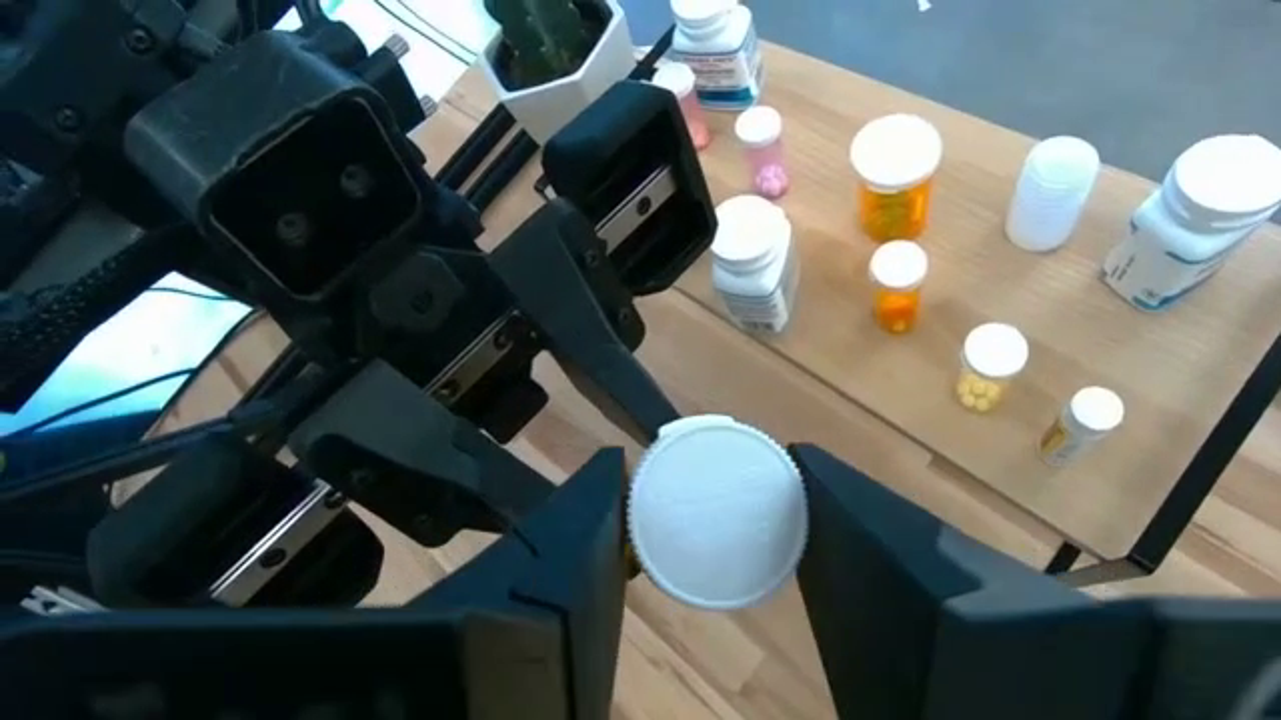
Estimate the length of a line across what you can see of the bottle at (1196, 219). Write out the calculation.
Physical size ~ 4.2 cm
Endpoints: (1161, 184), (1230, 253)
Size in the image = sqrt((1230 - 1161)**2 + (253 - 184)**2) = 98 px
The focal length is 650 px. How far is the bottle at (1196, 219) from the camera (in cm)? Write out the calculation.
Distance from the camera = focal length * physical size / size in the image = 650 * 4.2 / 98 = 27.9 cm
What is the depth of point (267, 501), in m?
0.148
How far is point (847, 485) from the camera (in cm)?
8.8
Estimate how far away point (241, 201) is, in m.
0.138
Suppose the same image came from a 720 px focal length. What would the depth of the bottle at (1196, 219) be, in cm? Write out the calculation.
Distance from the camera = focal length * physical size / size in the image = 720 * 4.2 / 98 = 30.9 cm
